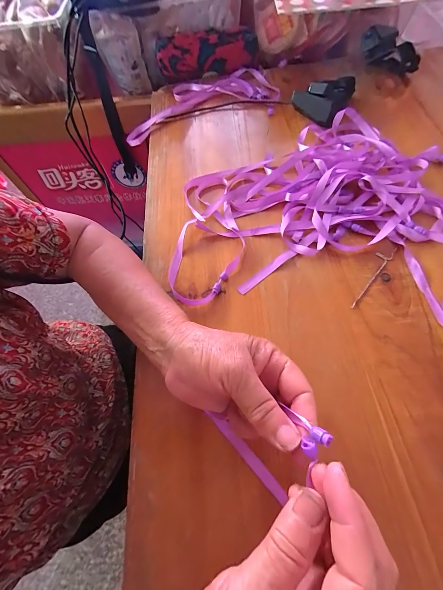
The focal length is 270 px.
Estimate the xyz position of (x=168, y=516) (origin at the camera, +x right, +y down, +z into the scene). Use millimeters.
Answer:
(-43, 183, 225)

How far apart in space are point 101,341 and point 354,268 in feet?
1.234

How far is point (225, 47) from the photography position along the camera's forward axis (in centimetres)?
48.6

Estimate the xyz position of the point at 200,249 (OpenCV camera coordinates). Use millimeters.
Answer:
(-27, -58, 345)

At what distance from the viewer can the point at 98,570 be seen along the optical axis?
0.781 metres

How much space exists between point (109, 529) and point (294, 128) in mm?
1147

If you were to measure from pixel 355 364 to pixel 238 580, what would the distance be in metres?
0.189

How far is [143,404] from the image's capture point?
27.3cm

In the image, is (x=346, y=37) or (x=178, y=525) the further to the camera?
(x=346, y=37)

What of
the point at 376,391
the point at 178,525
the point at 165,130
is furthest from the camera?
the point at 165,130

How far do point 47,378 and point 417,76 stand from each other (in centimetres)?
78.9

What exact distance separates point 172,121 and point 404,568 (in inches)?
23.44

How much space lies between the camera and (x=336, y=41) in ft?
1.681

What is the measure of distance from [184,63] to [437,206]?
0.476 metres

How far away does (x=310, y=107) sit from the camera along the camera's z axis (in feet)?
1.375

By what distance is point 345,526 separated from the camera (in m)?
0.127

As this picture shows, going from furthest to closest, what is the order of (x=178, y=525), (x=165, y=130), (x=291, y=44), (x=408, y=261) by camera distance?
(x=291, y=44) → (x=165, y=130) → (x=408, y=261) → (x=178, y=525)

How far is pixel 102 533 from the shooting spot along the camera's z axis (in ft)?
2.690

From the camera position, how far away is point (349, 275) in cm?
30.1

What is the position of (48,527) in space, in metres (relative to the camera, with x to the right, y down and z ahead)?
(-0.176, 0.237, 0.277)

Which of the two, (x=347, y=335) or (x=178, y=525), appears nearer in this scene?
(x=178, y=525)

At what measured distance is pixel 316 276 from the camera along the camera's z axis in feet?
0.993

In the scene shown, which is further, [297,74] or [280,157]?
[297,74]
